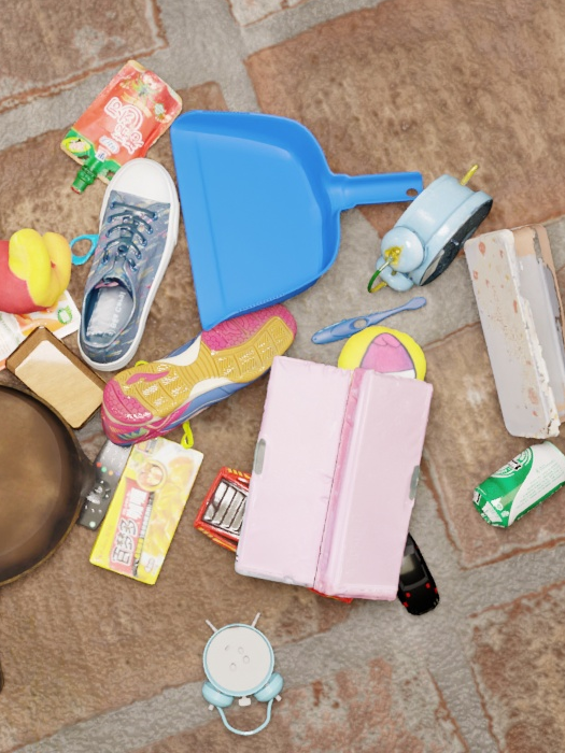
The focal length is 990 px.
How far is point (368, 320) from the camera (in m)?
1.07
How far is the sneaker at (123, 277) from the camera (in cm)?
104.3
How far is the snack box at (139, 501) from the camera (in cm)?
106.5
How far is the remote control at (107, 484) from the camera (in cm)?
108.0
